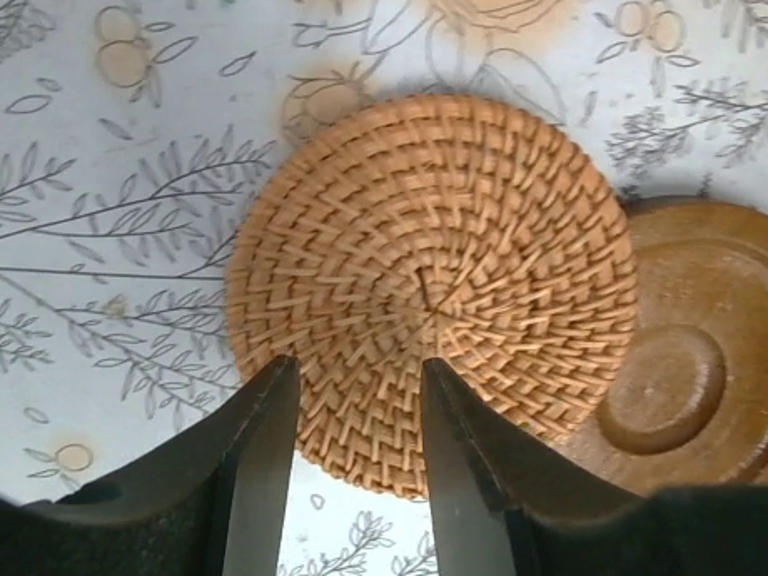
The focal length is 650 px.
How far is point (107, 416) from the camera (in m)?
0.16
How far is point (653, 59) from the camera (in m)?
0.16
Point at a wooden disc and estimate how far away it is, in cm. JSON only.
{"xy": [720, 396], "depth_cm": 18.7}
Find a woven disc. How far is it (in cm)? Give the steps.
Position in the image: (441, 226)
Edges: (238, 365), (620, 210)
Size in pixels = √((620 − 238)² + (365 − 210)²) = 412 px
Real size ≈ 9.8 cm
Distance = focal length × real size / size in pixels = 650 × 9.8 / 412 = 15.5 cm
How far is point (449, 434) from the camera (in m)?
0.10
